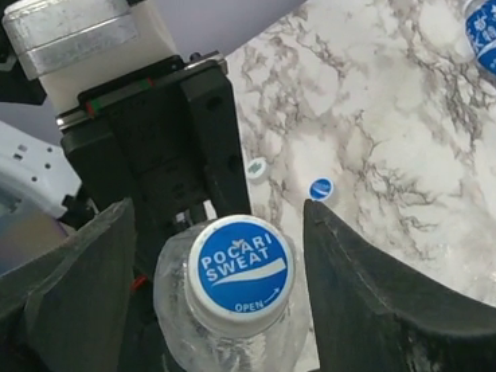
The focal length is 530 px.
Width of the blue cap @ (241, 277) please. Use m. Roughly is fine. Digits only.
0.03

